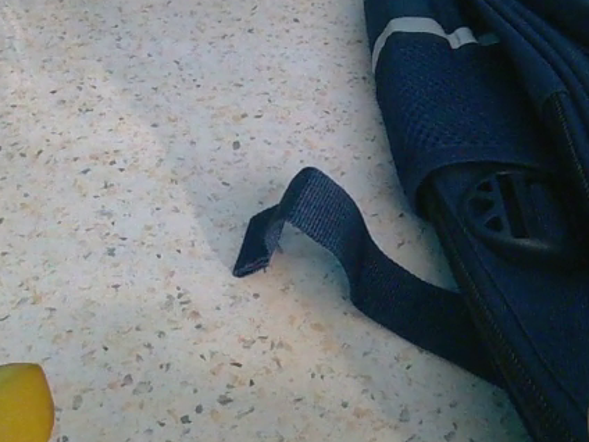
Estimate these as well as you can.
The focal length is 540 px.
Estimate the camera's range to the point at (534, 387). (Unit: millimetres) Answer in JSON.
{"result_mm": 142}
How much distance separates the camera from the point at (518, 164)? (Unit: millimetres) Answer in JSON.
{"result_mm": 176}
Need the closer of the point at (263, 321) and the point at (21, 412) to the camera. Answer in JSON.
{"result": "point at (21, 412)"}
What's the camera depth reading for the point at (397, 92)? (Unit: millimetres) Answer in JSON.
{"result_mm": 210}
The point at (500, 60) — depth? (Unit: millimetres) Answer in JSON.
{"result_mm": 213}
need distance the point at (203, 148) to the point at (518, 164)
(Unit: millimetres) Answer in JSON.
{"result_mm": 126}
